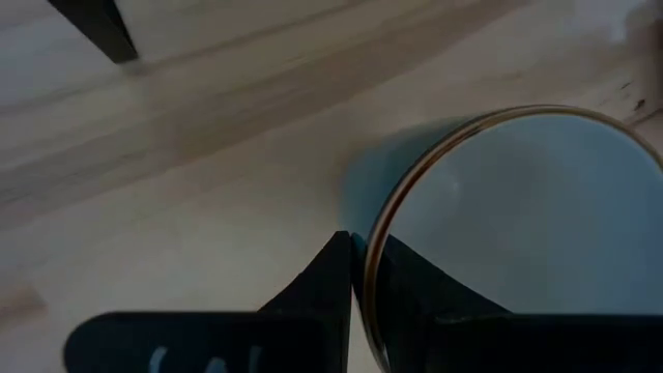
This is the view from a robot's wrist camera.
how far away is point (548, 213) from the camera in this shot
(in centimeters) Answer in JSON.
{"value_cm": 12.0}
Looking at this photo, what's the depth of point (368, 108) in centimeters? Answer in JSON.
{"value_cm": 21.1}
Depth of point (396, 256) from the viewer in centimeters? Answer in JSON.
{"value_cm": 8.4}
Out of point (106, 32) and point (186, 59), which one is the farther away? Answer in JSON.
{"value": "point (186, 59)"}
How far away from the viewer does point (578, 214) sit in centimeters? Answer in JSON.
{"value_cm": 11.3}
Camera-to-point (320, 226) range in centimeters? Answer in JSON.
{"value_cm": 21.2}
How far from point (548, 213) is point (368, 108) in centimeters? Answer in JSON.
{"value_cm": 12.3}
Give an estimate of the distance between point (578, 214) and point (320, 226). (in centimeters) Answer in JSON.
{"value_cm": 13.6}
